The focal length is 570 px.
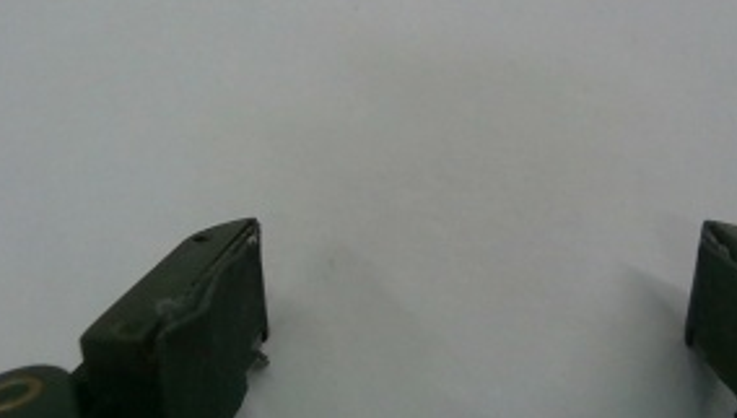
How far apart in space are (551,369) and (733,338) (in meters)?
0.037

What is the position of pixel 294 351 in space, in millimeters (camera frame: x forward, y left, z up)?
(111, 14, -28)

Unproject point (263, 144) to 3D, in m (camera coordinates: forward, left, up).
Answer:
(0.133, 0.024, 0.015)

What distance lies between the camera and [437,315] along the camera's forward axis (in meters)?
0.112

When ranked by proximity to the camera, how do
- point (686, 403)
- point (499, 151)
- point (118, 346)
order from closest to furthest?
point (118, 346) → point (686, 403) → point (499, 151)

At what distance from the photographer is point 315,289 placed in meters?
0.116

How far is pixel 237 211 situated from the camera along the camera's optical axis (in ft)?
0.424

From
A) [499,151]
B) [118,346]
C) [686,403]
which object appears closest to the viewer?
[118,346]

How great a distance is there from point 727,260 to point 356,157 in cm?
7.8

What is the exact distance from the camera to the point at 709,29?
0.149m

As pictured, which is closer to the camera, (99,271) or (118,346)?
(118,346)

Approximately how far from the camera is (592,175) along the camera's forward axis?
0.123 m

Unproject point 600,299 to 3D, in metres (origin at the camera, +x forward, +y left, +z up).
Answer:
(0.111, -0.048, -0.019)

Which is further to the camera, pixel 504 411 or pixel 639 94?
pixel 639 94

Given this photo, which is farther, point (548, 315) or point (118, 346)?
point (548, 315)

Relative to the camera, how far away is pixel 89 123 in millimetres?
140

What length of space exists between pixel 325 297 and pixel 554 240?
5.0 centimetres

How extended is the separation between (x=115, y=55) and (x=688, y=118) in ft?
0.470

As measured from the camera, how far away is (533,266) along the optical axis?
11.5 cm

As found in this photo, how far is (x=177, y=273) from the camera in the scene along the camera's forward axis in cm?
7.6

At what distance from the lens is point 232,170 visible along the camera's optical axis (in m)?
0.131

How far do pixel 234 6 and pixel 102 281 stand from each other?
80mm
